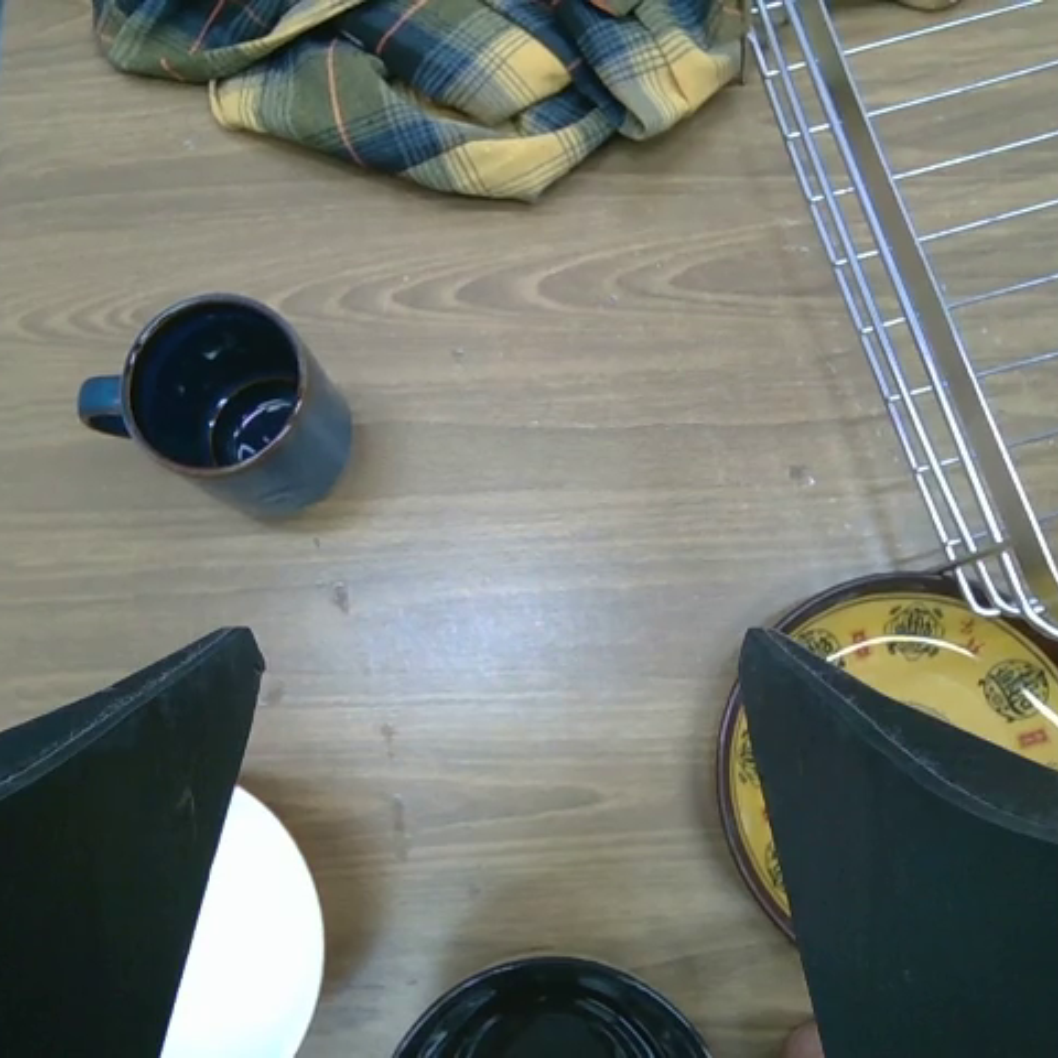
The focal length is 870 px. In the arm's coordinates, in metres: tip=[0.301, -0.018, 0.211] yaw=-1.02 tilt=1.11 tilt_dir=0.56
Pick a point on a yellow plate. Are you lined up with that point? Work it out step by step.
Yellow plate: at (1019, 688)
Spot straight below the gripper: (531, 704)
Offset right in the image ≈ 0.187 m
Offset up in the image ≈ 0.004 m
Image right, in the arm's axes = (cos(yaw), sin(yaw)) = (cos(-1.02), sin(-1.02)) = (0.523, -0.852)
Image up, in the arm's axes = (-sin(yaw), cos(yaw)) = (0.852, 0.523)
Move = offset right * image right + offset up * image up = 0.187 * (0.523, -0.852) + 0.004 * (0.852, 0.523) = (0.101, -0.157) m
Goal = tip + move = (0.301, -0.018) + (0.101, -0.157) = (0.402, -0.175) m
Length of the move = sqrt(0.101^2 + (-0.157)^2) = 0.187 m
Lined up (within 0.02 m)? 0.187 >= 0.02, so no
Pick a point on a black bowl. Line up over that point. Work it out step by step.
Black bowl: at (549, 1003)
Spot straight below the gripper: (531, 704)
Offset right in the image ≈ 0.006 m
Offset up in the image ≈ -0.102 m
Image right, in the arm's axes = (cos(yaw), sin(yaw)) = (cos(-1.02), sin(-1.02)) = (0.523, -0.852)
Image up, in the arm's axes = (-sin(yaw), cos(yaw)) = (0.852, 0.523)
Move = offset right * image right + offset up * image up = 0.006 * (0.523, -0.852) + (-0.102) * (0.852, 0.523) = (-0.084, -0.058) m
Goal = tip + move = (0.301, -0.018) + (-0.084, -0.058) = (0.217, -0.076) m
Length of the move = sqrt((-0.084)^2 + (-0.058)^2) = 0.102 m
Lined up before moving (within 0.02 m)? 0.102 >= 0.02, so no
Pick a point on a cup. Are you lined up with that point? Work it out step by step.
Cup: at (221, 391)
Spot straight below the gripper: (531, 704)
Offset right in the image ≈ -0.120 m
Offset up in the image ≈ 0.118 m
Image right, in the arm's axes = (cos(yaw), sin(yaw)) = (cos(-1.02), sin(-1.02)) = (0.523, -0.852)
Image up, in the arm's axes = (-sin(yaw), cos(yaw)) = (0.852, 0.523)
Move = offset right * image right + offset up * image up = -0.120 * (0.523, -0.852) + 0.118 * (0.852, 0.523) = (0.038, 0.164) m
Goal = tip + move = (0.301, -0.018) + (0.038, 0.164) = (0.339, 0.146) m
Length of the move = sqrt(0.038^2 + 0.164^2) = 0.168 m
Lined up (within 0.02 m)? 0.168 >= 0.02, so no
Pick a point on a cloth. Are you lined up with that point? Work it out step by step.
Cloth: at (470, 98)
Spot straight below the gripper: (531, 704)
Offset right in the image ≈ -0.024 m
Offset up in the image ≈ 0.253 m
Image right, in the arm's axes = (cos(yaw), sin(yaw)) = (cos(-1.02), sin(-1.02)) = (0.523, -0.852)
Image up, in the arm's axes = (-sin(yaw), cos(yaw)) = (0.852, 0.523)
Move = offset right * image right + offset up * image up = -0.024 * (0.523, -0.852) + 0.253 * (0.852, 0.523) = (0.203, 0.153) m
Goal = tip + move = (0.301, -0.018) + (0.203, 0.153) = (0.504, 0.135) m
Length of the move = sqrt(0.203^2 + 0.153^2) = 0.254 m
Lined up (within 0.02 m)? 0.254 >= 0.02, so no
